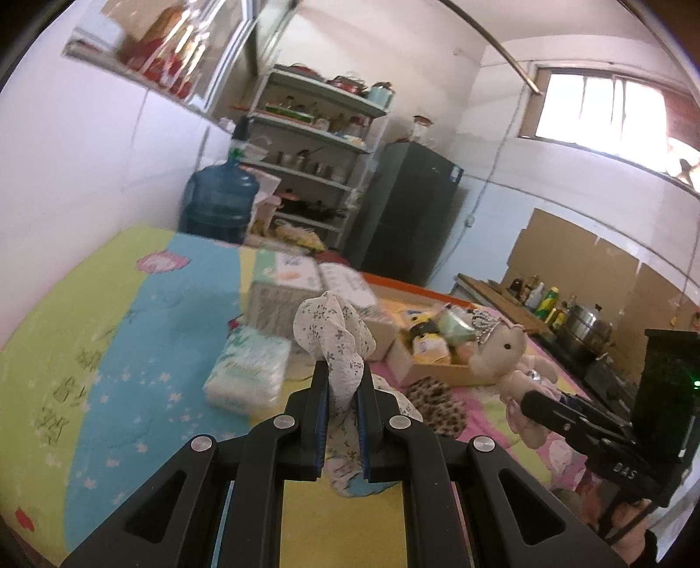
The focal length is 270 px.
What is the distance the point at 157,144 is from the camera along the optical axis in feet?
1.348

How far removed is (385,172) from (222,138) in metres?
1.396

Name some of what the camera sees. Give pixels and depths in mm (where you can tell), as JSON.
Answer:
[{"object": "high window", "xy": [599, 116]}, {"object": "shelving", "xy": [306, 143], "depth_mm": 2014}]

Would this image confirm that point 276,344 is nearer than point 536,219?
Yes

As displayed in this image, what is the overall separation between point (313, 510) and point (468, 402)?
0.738 ft

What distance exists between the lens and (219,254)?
40.5 cm

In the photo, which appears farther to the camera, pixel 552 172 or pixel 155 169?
pixel 552 172

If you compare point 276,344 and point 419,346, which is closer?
point 276,344

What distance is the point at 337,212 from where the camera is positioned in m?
2.151

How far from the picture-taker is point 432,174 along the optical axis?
1.912m

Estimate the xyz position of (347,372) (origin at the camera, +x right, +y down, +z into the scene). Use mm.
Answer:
(1, 28, 102)

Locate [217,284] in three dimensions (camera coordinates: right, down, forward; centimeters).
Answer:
(-16.6, -1.8, 32.4)

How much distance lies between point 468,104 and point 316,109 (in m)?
1.688

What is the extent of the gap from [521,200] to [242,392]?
2.158 meters

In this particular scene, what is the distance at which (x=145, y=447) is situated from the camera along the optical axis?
0.384ft

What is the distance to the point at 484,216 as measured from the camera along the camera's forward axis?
1.953 metres

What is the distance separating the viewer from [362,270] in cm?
221.2

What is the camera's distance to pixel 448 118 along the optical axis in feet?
7.287
